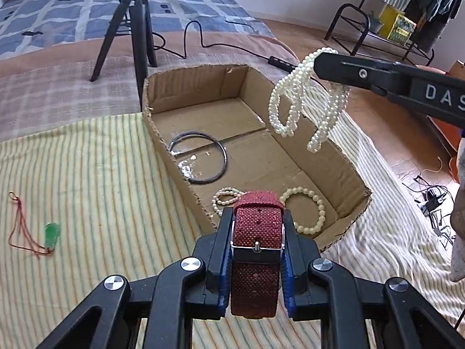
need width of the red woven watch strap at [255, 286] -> About 0.018 m
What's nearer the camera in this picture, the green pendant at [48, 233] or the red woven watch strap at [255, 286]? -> The red woven watch strap
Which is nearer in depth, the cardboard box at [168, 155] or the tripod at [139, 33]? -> The cardboard box
